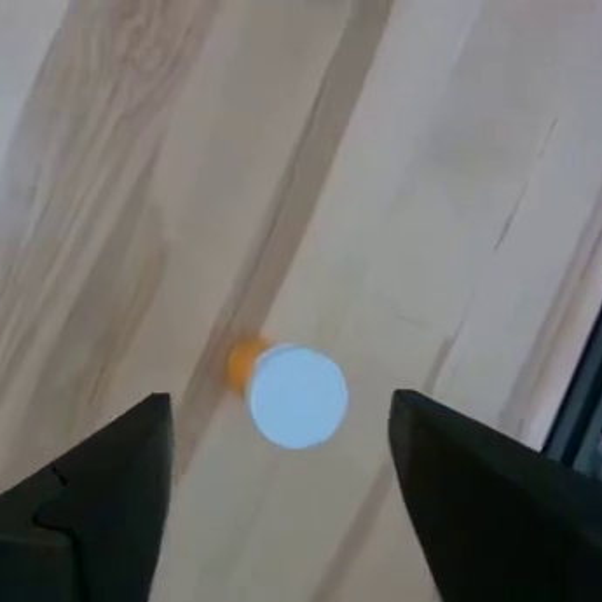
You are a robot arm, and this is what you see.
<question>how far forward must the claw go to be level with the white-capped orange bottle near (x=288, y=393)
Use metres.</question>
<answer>Something like 0.037 m.</answer>
